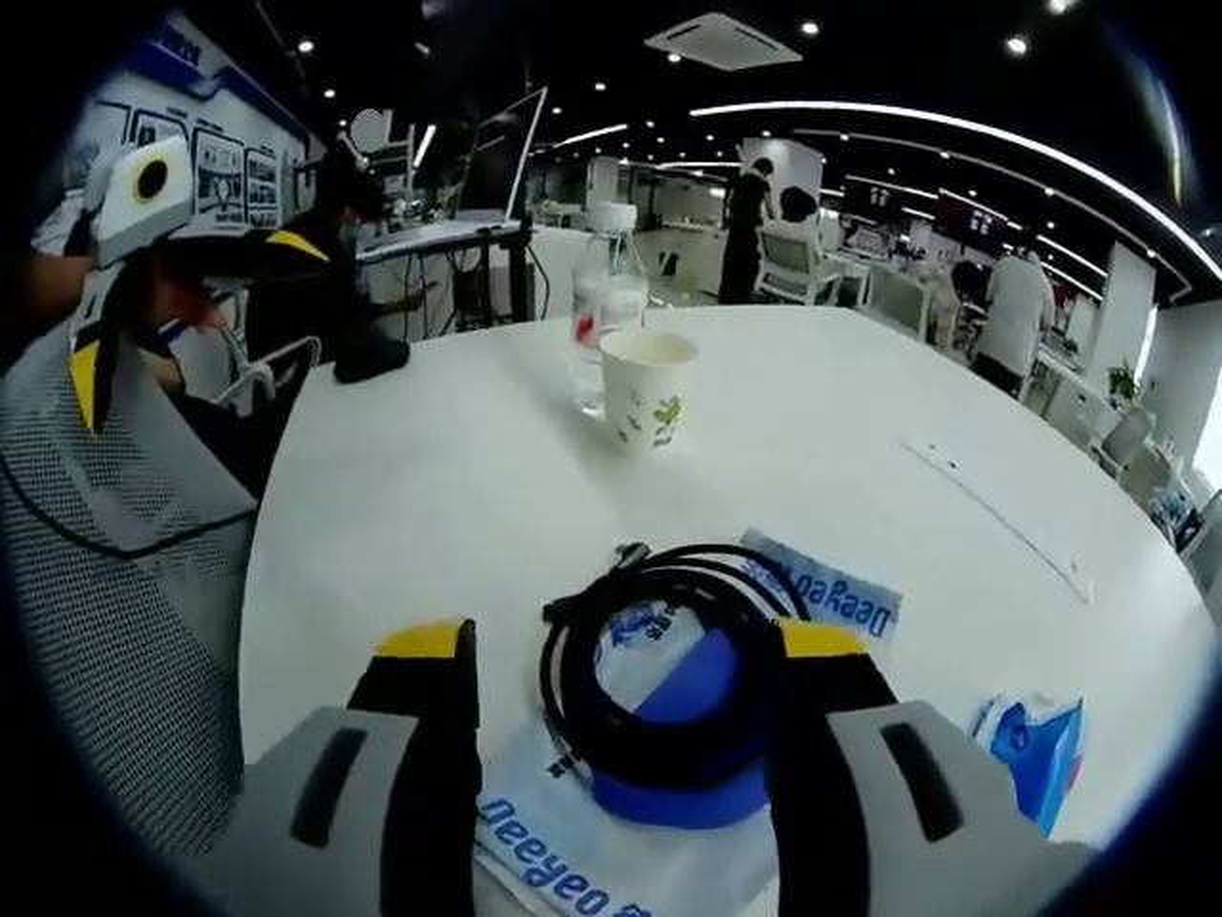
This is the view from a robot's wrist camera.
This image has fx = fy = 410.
Prompt: Is the paper cup more than 3.8 centimeters wide, edge to edge? Yes or no?
Response: Yes

